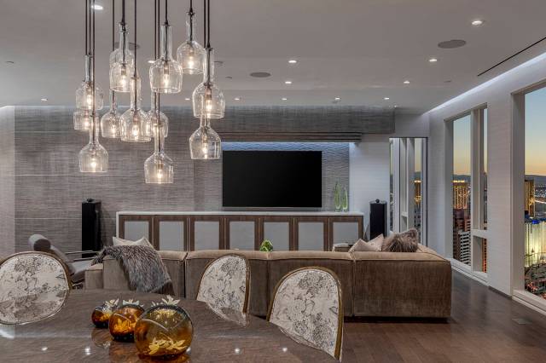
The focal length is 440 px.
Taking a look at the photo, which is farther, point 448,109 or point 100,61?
point 448,109

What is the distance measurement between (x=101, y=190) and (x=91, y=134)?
5668 millimetres

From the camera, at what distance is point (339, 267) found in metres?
4.16

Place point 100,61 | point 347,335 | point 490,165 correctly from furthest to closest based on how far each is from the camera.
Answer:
point 490,165 → point 100,61 → point 347,335

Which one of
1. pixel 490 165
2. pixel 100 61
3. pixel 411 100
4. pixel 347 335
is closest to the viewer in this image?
pixel 347 335

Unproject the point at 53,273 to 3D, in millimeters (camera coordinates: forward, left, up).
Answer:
(2781, 1385, -583)

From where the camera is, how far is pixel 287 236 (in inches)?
291

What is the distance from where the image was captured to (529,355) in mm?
3441

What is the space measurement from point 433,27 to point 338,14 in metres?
0.87

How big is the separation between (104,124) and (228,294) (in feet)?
4.11

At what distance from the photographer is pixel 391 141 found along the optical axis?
9164 millimetres

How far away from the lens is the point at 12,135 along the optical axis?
764 centimetres

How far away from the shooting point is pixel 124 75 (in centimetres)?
212

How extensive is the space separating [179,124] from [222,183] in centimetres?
128

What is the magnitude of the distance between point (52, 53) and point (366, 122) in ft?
16.5

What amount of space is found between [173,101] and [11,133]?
304 centimetres

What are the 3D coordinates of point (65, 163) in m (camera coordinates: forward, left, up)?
(7.68, 3.62, 0.32)

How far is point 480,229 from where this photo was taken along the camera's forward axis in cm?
640

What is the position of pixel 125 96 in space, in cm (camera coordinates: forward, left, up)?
(654, 218, 126)

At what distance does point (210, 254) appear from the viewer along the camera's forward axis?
4.11 meters

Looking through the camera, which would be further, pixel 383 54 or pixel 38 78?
pixel 38 78

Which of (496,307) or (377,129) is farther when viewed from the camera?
(377,129)

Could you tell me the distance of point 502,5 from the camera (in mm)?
3150
